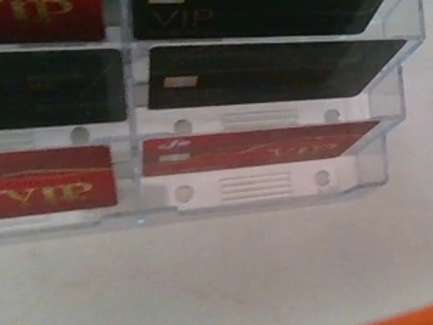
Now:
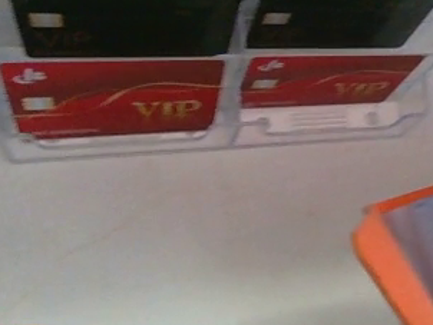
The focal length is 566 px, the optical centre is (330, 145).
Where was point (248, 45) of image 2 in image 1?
[151, 107]
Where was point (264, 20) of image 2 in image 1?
[165, 84]
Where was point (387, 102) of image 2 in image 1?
[342, 157]
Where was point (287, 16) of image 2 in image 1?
[194, 78]
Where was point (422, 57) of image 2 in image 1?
[376, 122]
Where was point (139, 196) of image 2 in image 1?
[25, 293]
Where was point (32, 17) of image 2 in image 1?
out of view
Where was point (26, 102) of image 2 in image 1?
out of view
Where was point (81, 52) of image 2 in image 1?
out of view
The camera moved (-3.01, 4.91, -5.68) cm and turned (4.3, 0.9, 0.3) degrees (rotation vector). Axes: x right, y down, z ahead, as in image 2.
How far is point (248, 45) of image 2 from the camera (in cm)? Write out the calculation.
Match in image 1: (151, 107)
Lens distortion: small
Corrected for the turn = (151, 107) rotated by (-4.3, -0.9, -0.3) degrees = (141, 150)
Shift in x = 141 - 248 = -107 px
Pixels from centre = 141 - 330 = -189 px
Depth = (focal length * move right - pixels from centre * move ahead) / shift = (566 * (-3.01) - (-189) * (-5.68)) / (-107) = (-1703.66 - 1073.52) / (-107) = -2777.18 / (-107) = 26.0 cm
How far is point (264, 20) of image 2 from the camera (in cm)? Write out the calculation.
Match in image 1: (165, 84)
Lens distortion: small
Corrected for the turn = (165, 84) rotated by (-4.3, -0.9, -0.3) degrees = (156, 127)
Shift in x = 156 - 264 = -108 px
Pixels from centre = 156 - 330 = -174 px
Depth = (focal length * move right - pixels from centre * move ahead) / shift = (566 * (-3.01) - (-174) * (-5.68)) / (-108) = (-1703.66 - 988.32) / (-108) = -2691.98 / (-108) = 24.9 cm
